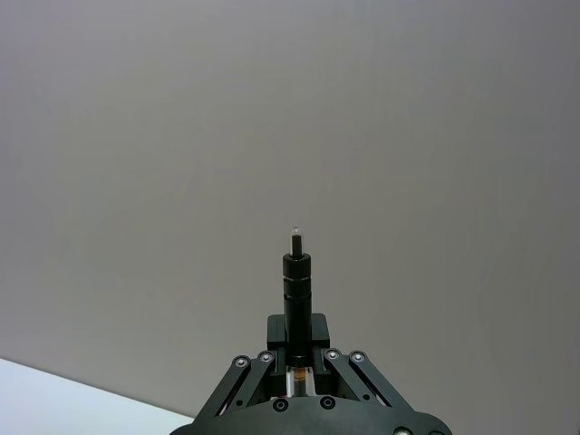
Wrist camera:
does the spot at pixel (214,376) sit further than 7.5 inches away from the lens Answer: yes
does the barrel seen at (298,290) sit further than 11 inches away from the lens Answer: no
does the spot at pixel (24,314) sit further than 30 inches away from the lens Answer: no
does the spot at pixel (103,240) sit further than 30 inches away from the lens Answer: no
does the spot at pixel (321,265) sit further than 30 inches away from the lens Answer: no
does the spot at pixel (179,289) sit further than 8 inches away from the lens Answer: yes
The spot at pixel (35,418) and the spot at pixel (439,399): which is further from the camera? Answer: the spot at pixel (35,418)
